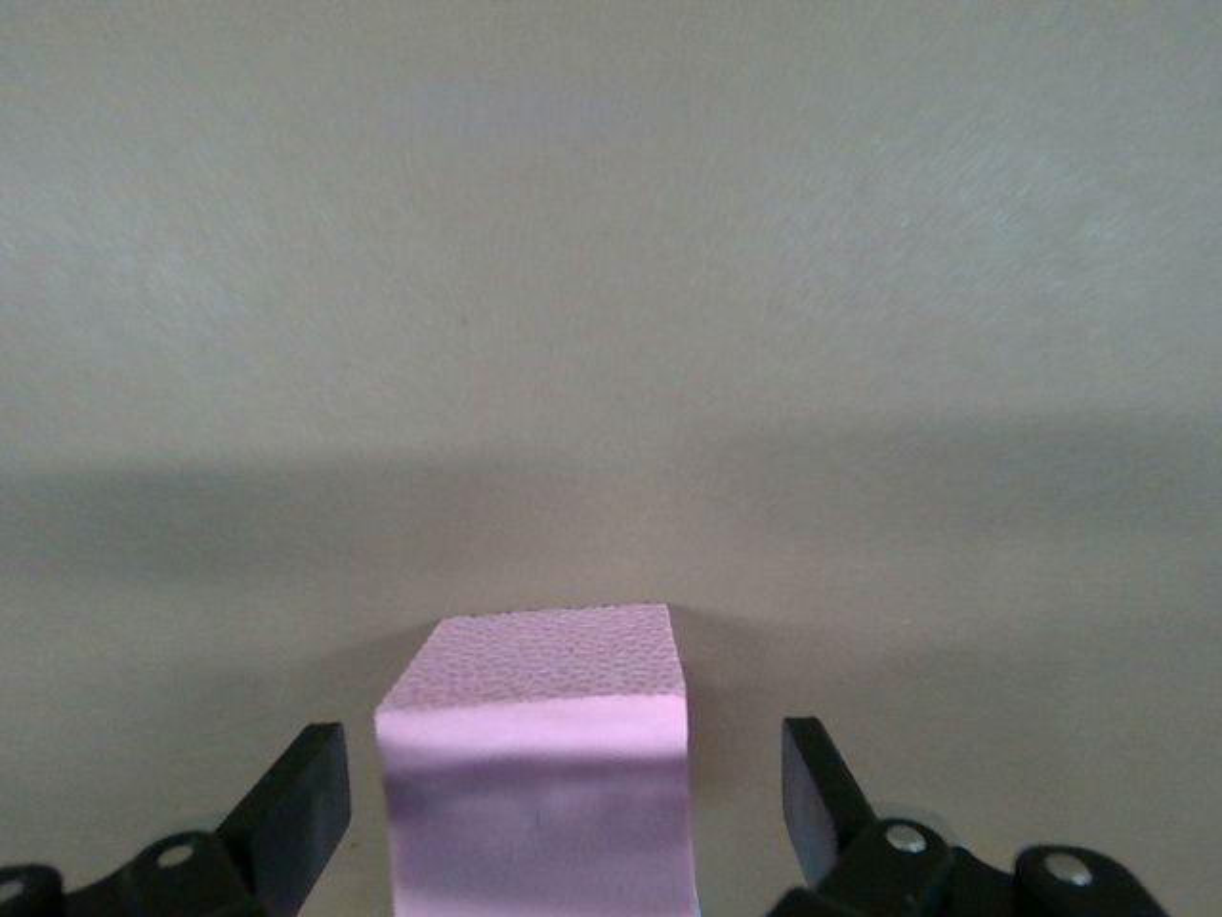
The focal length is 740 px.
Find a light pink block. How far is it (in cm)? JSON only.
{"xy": [535, 765], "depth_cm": 13.3}
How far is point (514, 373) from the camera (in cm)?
18.9
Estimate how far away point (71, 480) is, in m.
0.193
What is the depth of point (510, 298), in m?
0.187
